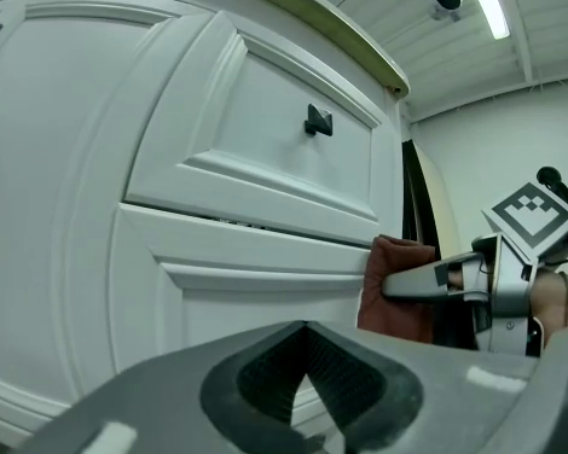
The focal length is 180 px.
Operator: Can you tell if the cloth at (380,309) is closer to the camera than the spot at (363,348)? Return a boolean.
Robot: False
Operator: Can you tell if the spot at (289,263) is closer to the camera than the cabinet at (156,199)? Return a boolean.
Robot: False
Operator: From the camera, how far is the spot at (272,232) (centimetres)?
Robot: 15.2 cm.
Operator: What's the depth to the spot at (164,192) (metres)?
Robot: 0.113 m.
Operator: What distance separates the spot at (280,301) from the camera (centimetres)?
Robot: 15.8 cm.
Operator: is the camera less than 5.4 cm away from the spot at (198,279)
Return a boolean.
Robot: False
